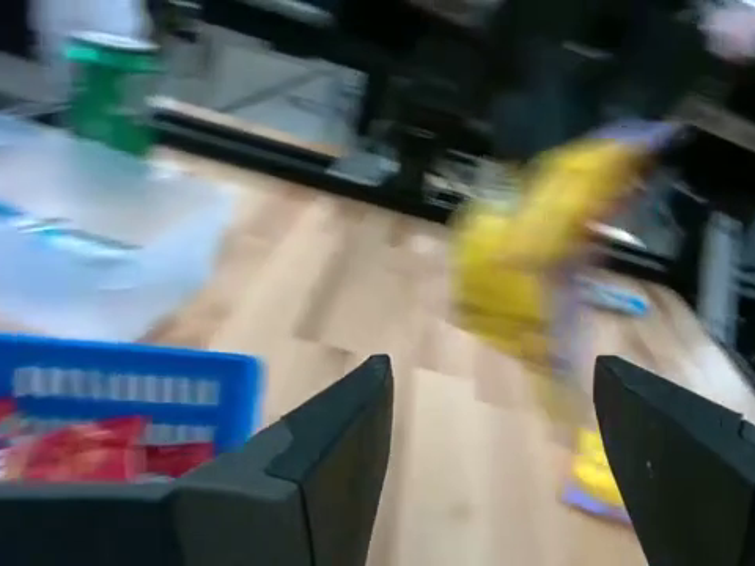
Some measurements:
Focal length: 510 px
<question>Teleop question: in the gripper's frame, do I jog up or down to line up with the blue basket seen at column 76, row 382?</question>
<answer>Down.</answer>
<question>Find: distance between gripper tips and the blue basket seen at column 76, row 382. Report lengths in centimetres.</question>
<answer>19.9 cm.</answer>
